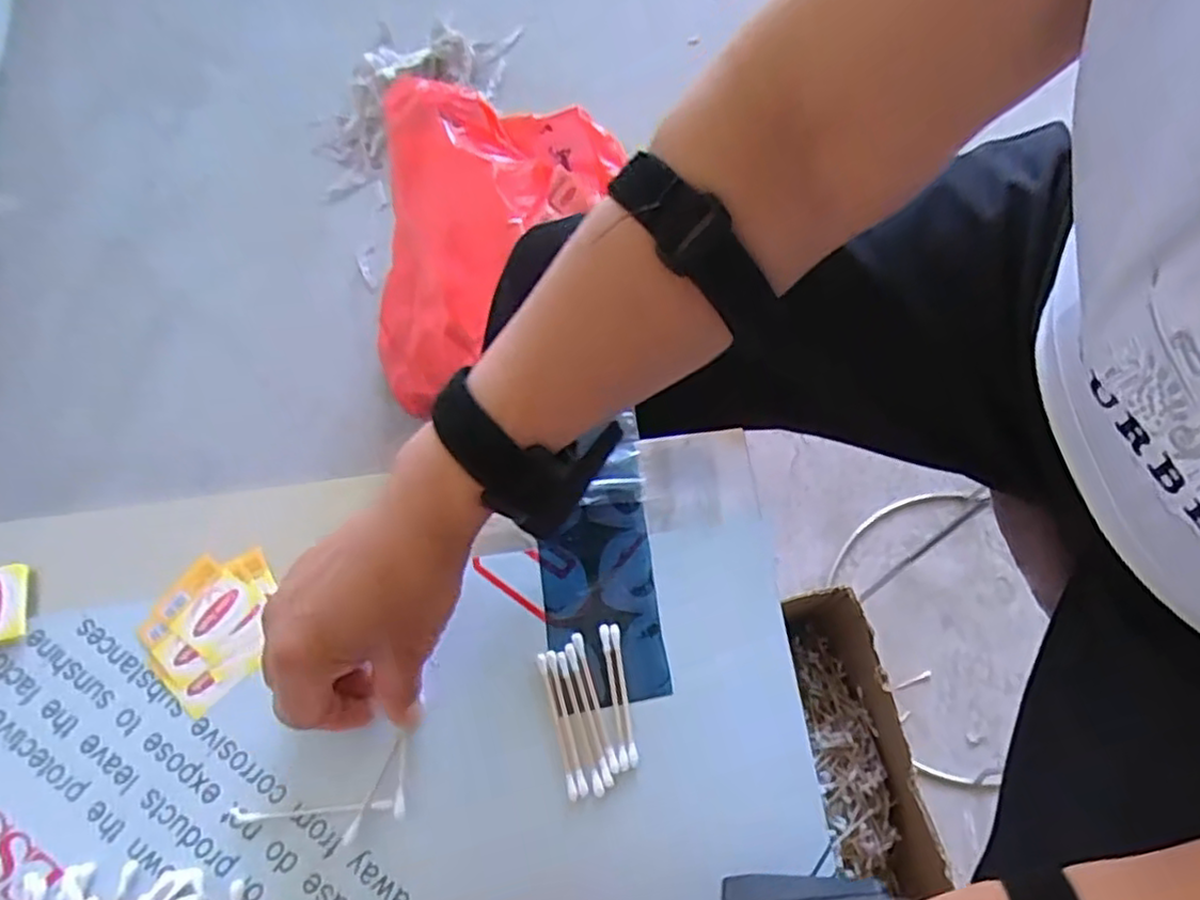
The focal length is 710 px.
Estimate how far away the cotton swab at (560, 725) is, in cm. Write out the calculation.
Opposite edges: (544, 652), (579, 800)
True span ≈ 7.6 cm
Span in pixels = √((579 − 544)² + (800 − 652)²) = 152 px
Distance = focal length × true span / span in pixels = 710 × 7.6 / 152 = 35.5 cm
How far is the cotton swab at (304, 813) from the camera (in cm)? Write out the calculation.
Opposite edges: (228, 817), (394, 807)
True span ≈ 8.0 cm
Span in pixels = √((394 − 228)² + (817 − 807)²) = 166 px
Distance = focal length × true span / span in pixels = 710 × 8.0 / 166 = 34.2 cm
